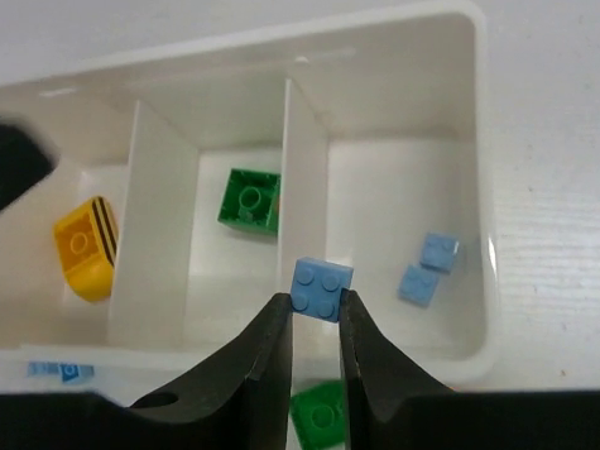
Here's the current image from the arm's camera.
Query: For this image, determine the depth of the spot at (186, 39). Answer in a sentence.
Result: The spot at (186, 39) lies at roughly 358 mm from the camera.
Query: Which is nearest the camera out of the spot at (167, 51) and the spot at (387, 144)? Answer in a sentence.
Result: Comparing the spot at (167, 51) and the spot at (387, 144), the smaller distance from the camera belongs to the spot at (167, 51).
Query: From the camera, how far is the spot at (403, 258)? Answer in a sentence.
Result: From where the picture was taken, the spot at (403, 258) is about 263 mm away.
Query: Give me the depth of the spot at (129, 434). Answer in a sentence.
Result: In this image, the depth of the spot at (129, 434) is roughly 39 mm.
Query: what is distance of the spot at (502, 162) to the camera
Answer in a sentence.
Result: The spot at (502, 162) appears at a camera distance of 259 mm.
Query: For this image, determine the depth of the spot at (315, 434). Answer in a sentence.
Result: Seen from the camera, the spot at (315, 434) lies at a depth of 250 mm.
